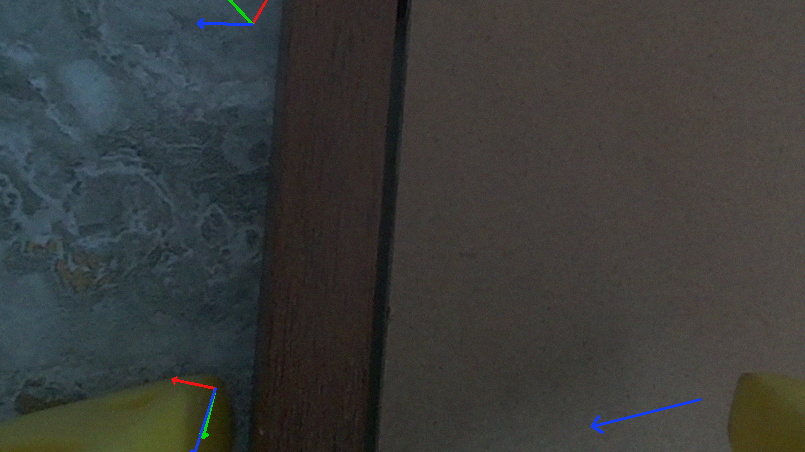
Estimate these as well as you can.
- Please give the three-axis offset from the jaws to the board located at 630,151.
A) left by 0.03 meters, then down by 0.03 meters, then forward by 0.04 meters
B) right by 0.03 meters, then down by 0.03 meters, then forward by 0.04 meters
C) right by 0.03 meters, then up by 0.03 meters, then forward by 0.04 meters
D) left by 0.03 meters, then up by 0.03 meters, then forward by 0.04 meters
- C)
